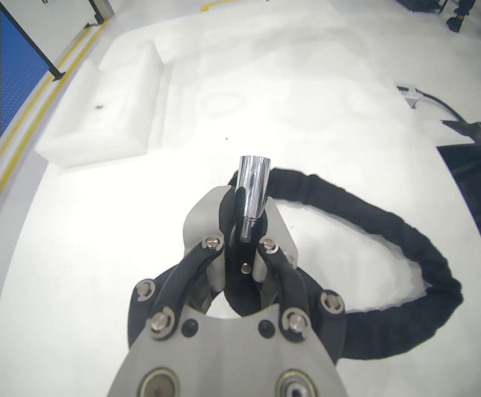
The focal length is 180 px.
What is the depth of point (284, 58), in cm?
32.5
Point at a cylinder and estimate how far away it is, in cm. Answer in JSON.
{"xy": [254, 168], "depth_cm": 10.7}
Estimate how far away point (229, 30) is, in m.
0.403
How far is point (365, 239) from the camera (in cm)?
18.0
